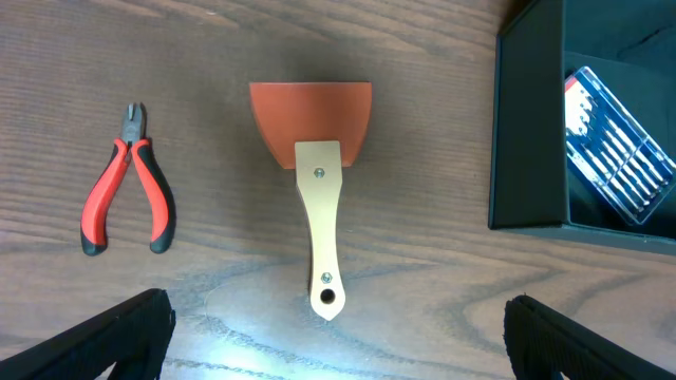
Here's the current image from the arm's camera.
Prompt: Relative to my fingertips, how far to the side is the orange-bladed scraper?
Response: The horizontal offset in the image from the tool tip to the orange-bladed scraper is 22 mm left.

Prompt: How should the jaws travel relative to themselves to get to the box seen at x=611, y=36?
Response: The gripper-frame move from the fingertips to the box is 233 mm right, 63 mm up and 251 mm forward.

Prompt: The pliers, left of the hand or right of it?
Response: The lateral correction needed for the pliers is to the left.

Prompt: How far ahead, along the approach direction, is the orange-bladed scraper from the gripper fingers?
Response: Moving straight along its axis, the tool tip reaches the level of the orange-bladed scraper after 193 mm.

